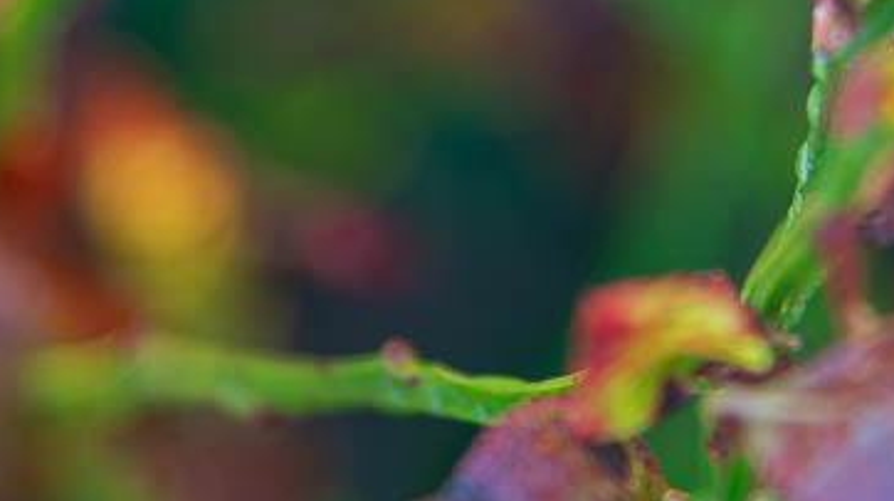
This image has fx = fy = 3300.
- Estimate how far from the lens the green stem at [263, 381] is. Answer in mm.
- 92 millimetres
